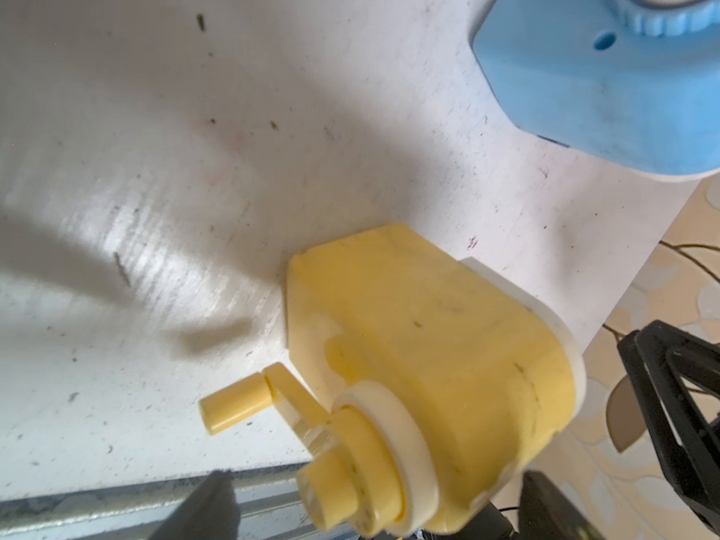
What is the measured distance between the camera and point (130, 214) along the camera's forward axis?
0.097 metres

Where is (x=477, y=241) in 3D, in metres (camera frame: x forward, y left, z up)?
(0.201, -0.062, 0.014)

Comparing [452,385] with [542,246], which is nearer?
[452,385]

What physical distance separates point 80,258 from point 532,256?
0.243 meters

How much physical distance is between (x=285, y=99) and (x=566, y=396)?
0.353ft

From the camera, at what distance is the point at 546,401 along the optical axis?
0.099m

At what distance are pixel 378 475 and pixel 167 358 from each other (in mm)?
75

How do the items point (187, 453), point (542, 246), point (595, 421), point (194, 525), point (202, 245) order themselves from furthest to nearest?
point (595, 421), point (542, 246), point (187, 453), point (202, 245), point (194, 525)

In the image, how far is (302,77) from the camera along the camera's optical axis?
106mm

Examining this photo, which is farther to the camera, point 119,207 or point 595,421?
point 595,421

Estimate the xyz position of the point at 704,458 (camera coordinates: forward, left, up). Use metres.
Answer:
(0.172, -0.160, -0.082)

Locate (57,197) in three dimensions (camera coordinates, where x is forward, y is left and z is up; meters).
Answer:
(0.087, 0.065, 0.015)

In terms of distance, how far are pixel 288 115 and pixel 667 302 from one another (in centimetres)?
63.1

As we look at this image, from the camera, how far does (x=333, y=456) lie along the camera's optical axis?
88 millimetres

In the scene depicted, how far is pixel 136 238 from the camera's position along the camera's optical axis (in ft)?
0.329

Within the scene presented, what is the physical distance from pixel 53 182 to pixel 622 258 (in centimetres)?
47.2

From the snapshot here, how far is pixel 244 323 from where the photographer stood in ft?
0.437

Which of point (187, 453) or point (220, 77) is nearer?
point (220, 77)

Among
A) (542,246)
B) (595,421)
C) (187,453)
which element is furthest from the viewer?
(595,421)

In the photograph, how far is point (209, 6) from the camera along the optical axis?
0.285 ft

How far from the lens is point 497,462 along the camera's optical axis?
88mm

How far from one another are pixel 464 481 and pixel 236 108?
9.9 centimetres

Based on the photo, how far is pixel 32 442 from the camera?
108 millimetres
